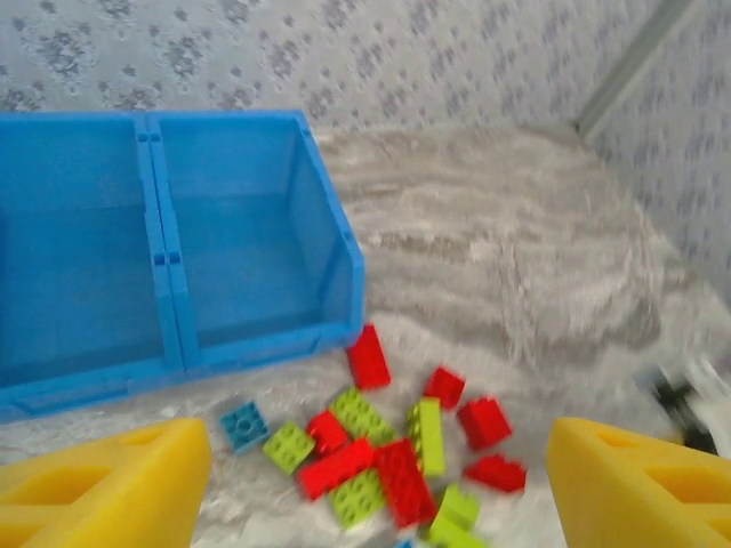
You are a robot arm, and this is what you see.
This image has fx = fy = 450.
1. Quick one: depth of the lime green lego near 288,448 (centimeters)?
It's roughly 37.0 centimeters from the lens.
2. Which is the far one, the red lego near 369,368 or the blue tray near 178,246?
That's the red lego.
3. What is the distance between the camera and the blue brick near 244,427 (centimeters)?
The depth is 37.6 centimeters.
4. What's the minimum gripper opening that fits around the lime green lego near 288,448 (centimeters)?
Around 3.4 centimeters, I'd say.
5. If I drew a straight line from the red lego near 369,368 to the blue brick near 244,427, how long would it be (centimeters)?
Just about 12.4 centimeters.
